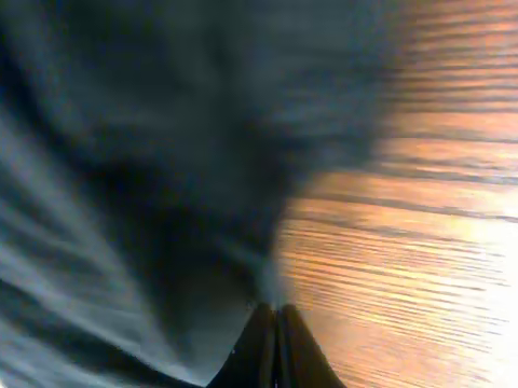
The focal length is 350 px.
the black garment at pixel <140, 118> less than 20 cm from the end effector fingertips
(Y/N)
Y.
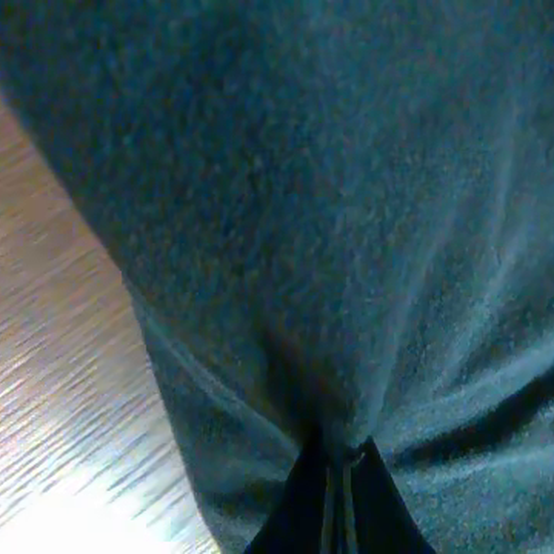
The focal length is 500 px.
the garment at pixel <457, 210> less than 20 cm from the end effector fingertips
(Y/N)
Y.
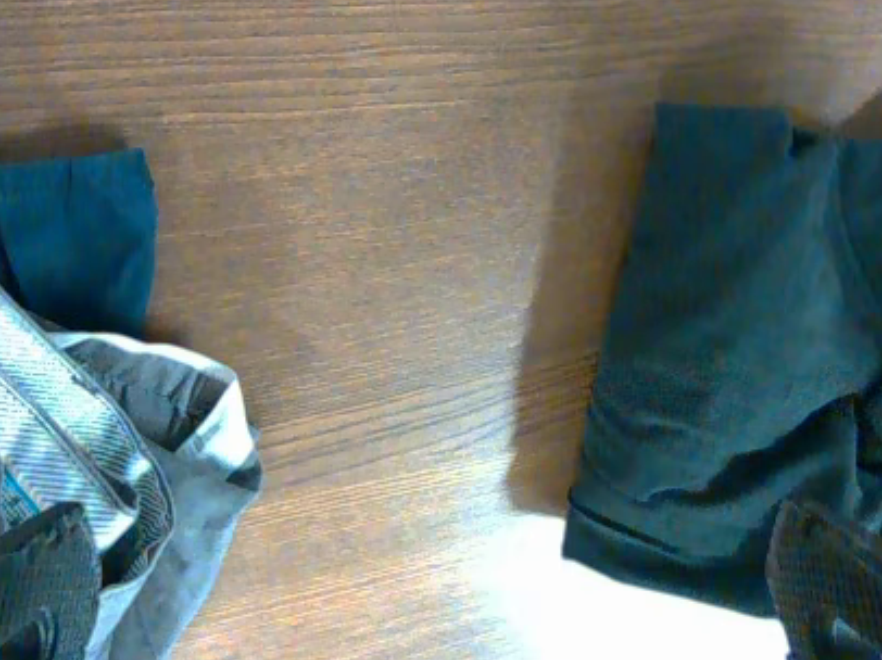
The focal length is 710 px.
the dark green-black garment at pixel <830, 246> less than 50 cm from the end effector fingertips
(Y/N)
Y.
